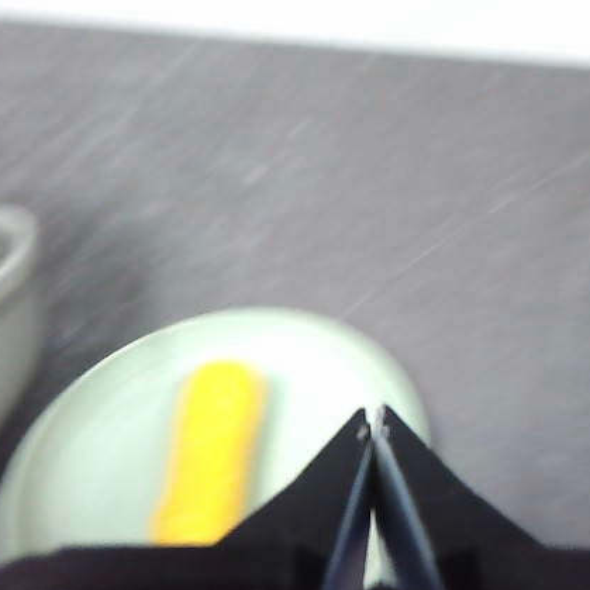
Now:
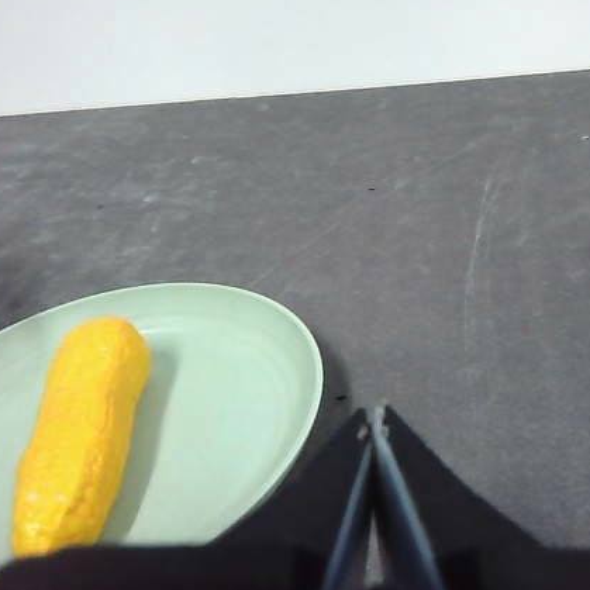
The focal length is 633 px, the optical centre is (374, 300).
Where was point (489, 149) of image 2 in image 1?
out of view
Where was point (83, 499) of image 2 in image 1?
hidden
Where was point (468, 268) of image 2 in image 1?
[563, 328]
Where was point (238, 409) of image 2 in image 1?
hidden
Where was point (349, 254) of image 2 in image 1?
[448, 286]
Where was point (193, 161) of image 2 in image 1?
[296, 128]
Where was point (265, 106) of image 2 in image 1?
[369, 62]
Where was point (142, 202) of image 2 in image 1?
[248, 177]
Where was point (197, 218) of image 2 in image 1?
[301, 210]
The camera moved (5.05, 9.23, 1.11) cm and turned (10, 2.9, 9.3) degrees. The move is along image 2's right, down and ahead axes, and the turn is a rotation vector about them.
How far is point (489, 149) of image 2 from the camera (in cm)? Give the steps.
Match in image 1: out of view, so can't triangulate
Depth ≈ 56.2 cm
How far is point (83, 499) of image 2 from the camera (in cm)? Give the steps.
Match in image 1: hidden, so can't triangulate
Depth ≈ 23.8 cm
